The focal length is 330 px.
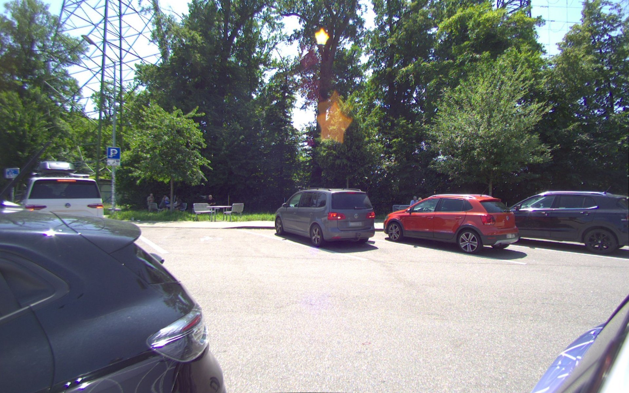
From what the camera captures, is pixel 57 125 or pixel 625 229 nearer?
pixel 625 229

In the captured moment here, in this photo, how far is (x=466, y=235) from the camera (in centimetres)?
839

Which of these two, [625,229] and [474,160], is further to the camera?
[474,160]

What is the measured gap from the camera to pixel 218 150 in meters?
27.9

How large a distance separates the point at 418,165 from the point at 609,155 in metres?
10.9

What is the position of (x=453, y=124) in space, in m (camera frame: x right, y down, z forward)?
(8.91, -4.08, 20.18)

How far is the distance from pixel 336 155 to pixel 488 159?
8.01 metres

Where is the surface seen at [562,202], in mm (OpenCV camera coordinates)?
(7129, 278, 9187)

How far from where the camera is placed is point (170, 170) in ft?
57.8

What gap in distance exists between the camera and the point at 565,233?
8970 mm

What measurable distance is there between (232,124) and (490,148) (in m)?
19.0

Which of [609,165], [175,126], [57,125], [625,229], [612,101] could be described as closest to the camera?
[625,229]

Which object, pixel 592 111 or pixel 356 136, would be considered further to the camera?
pixel 592 111

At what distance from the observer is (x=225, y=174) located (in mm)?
26922

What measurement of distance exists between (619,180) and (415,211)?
1863cm

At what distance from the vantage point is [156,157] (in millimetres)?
16744

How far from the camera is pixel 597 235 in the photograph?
337 inches

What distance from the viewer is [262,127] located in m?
28.3

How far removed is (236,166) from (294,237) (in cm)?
1685

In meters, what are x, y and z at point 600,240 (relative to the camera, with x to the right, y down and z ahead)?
(7.52, 1.20, 8.42)

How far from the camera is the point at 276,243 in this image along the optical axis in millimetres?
9435

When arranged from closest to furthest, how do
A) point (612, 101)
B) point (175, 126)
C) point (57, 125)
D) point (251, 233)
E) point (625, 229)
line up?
point (625, 229), point (251, 233), point (175, 126), point (612, 101), point (57, 125)

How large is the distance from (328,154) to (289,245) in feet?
32.4
